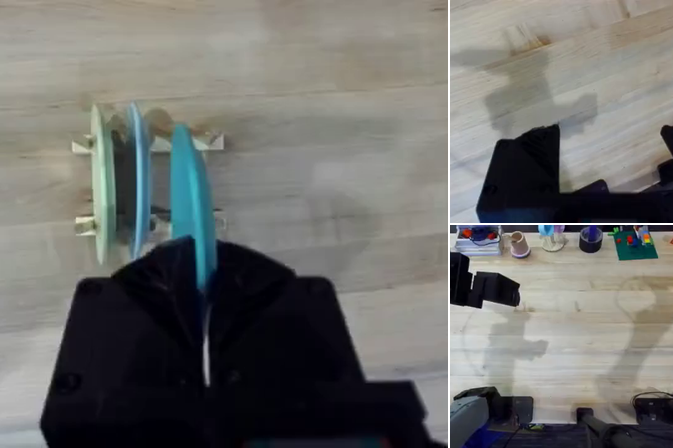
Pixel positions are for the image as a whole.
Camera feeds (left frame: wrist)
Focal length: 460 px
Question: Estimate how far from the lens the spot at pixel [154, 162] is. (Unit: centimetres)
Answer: 38.8cm

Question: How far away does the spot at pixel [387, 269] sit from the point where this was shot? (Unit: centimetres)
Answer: 43.3cm

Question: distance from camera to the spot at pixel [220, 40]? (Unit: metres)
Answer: 0.396m

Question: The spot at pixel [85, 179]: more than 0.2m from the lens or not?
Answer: Yes

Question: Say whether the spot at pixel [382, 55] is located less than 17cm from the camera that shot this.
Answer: No

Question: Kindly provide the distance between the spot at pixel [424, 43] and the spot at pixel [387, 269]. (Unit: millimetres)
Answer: 210mm

